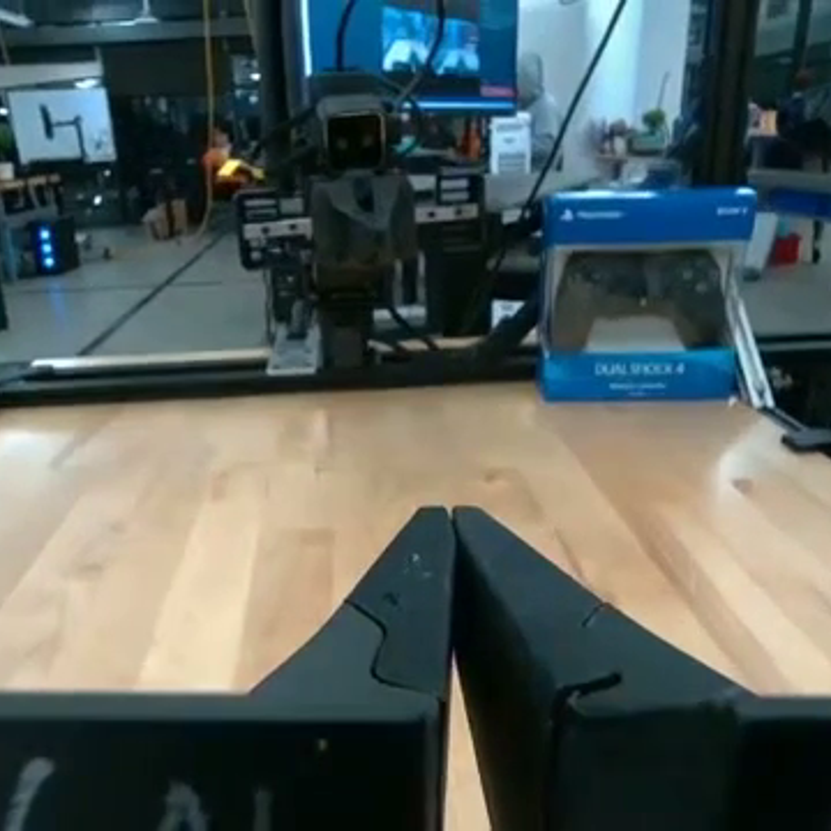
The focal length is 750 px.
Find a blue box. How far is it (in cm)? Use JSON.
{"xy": [642, 245], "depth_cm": 64.0}
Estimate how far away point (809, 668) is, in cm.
34.4
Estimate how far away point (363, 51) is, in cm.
119.1
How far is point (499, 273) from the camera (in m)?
1.047
